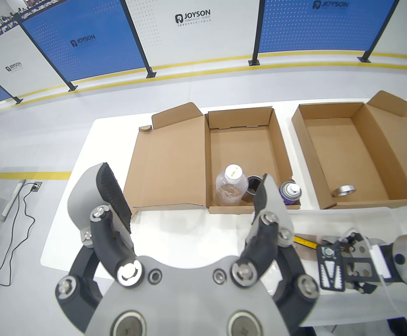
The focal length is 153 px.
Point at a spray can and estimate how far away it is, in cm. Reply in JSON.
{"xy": [291, 191], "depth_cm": 31.4}
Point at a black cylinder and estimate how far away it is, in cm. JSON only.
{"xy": [252, 186], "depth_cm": 38.1}
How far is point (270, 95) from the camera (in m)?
1.698
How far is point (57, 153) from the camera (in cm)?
174.7
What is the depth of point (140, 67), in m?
2.244
